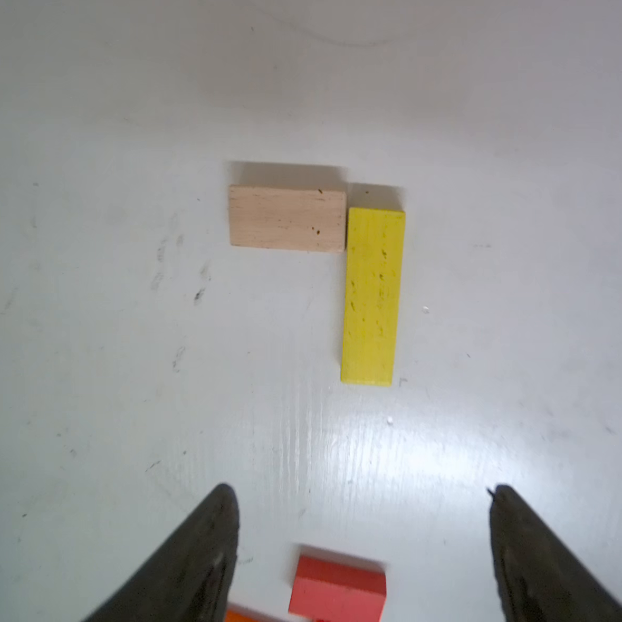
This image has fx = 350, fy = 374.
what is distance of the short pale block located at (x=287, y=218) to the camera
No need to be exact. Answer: 18 centimeters.
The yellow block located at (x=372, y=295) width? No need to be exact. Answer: 3 centimeters.
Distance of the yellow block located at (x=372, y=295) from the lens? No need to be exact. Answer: 19 centimeters.
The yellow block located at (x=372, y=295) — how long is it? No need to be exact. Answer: 9 centimeters.
